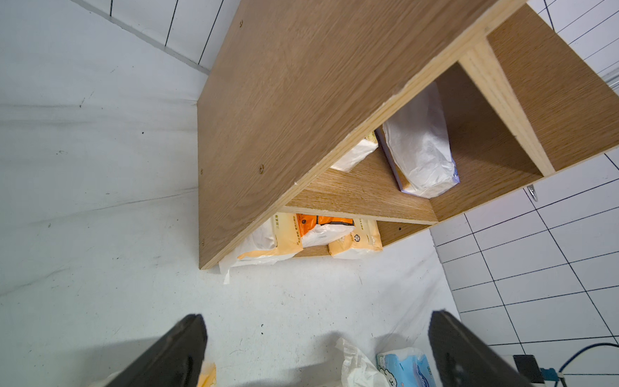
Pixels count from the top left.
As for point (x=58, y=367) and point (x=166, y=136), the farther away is point (x=166, y=136).
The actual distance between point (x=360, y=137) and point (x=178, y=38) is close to 44.9 cm.
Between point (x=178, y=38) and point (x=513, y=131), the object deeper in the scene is point (x=178, y=38).
